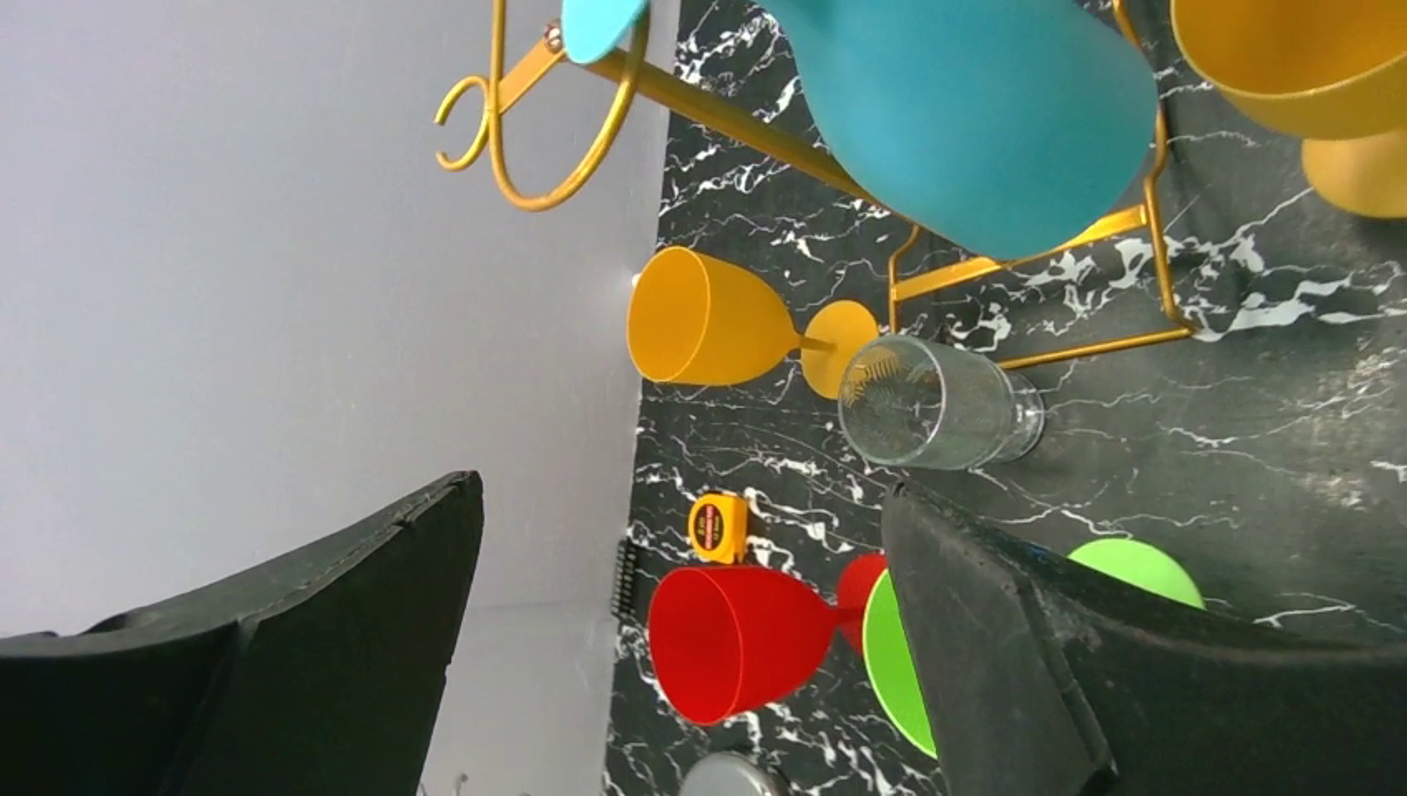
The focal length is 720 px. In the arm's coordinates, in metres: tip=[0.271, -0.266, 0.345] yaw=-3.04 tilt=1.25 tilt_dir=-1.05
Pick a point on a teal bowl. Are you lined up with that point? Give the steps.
Teal bowl: pixel (979, 116)
Going straight down, the gripper lands at: (1197, 514)
Error right in the image: about 0.026 m (measured in the arm's xy plane; from this camera angle, the point appears left of the landing spot)
Error up in the image: about 0.108 m
Image right, in the arm's axes = (cos(yaw), sin(yaw)) = (cos(-3.04), sin(-3.04)) = (-0.995, -0.101)
Image up, in the arm's axes = (-sin(yaw), cos(yaw)) = (0.101, -0.995)
Move = error right * image right + error up * image up = 0.026 * (-0.995, -0.101) + 0.108 * (0.101, -0.995) = (-0.015, -0.110) m
Goal = tip + move = (0.271, -0.266) + (-0.015, -0.110) = (0.256, -0.376) m
Length of the move = sqrt((-0.015)^2 + (-0.110)^2) = 0.111 m
Lined up (within 0.02 m)? 0.111 >= 0.02, so no
